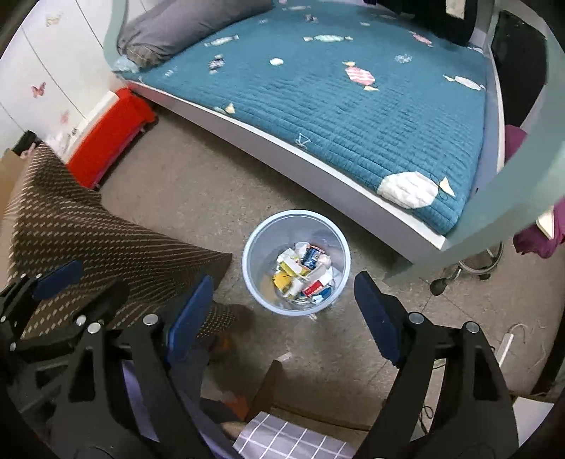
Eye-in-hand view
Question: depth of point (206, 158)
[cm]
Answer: 99.1

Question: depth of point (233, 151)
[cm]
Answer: 97.5

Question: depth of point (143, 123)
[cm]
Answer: 113.1

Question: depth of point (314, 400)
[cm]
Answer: 54.2

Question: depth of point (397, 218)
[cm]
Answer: 33.8

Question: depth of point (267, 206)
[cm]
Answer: 83.7

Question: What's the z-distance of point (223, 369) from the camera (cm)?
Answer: 62.9

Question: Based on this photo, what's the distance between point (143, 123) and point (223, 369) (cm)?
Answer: 146.8

